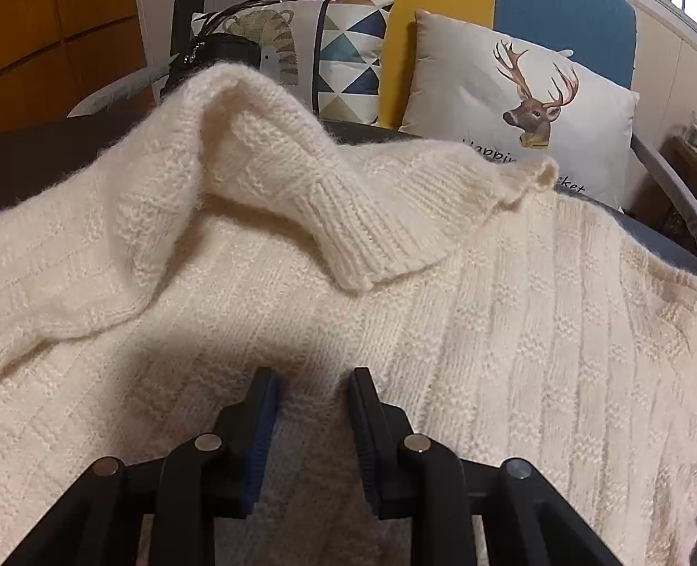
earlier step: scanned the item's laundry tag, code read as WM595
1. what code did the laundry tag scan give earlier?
the laundry tag code was WM595.
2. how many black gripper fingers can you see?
there are two black gripper fingers.
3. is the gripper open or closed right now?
it's open
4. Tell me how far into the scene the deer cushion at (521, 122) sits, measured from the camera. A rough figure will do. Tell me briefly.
Looks like 527 mm.
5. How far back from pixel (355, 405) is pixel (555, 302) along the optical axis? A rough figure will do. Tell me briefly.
by 50 mm
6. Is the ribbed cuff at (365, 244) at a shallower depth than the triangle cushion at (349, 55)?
yes
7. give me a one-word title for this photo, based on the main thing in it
knitwear
